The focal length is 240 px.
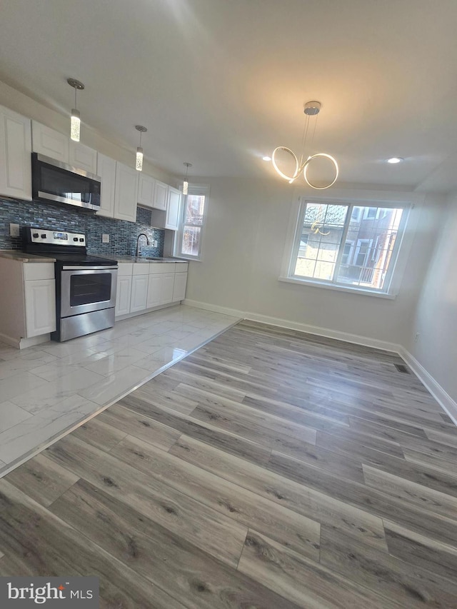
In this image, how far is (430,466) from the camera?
167 cm

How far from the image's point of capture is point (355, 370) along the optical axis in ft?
10.1

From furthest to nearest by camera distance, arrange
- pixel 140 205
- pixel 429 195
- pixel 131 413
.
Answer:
pixel 140 205 > pixel 429 195 > pixel 131 413

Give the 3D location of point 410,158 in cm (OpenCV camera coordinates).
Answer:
(206, -164, 276)

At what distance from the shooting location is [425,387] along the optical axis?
9.32 ft

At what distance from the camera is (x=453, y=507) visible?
1393mm

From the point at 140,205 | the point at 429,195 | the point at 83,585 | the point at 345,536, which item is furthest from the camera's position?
the point at 140,205

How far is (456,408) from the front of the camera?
2.29m

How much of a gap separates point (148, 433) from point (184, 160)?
3.85m

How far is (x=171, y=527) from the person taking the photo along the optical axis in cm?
112

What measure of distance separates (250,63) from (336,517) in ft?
9.38

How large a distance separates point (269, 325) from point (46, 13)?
165 inches

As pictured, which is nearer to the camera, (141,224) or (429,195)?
(429,195)

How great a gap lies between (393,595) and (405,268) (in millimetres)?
3883

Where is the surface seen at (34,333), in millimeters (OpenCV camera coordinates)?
(-1994, 301, 2518)

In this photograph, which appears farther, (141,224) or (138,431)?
(141,224)

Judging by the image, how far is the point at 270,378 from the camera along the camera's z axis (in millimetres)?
2564

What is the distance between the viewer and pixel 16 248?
269 centimetres

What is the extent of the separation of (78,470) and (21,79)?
3.33 meters

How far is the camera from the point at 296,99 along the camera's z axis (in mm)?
2023

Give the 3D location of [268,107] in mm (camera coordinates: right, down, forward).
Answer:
(353, -1755, 2180)

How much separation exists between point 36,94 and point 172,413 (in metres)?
3.40

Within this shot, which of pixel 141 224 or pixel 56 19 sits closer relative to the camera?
pixel 56 19
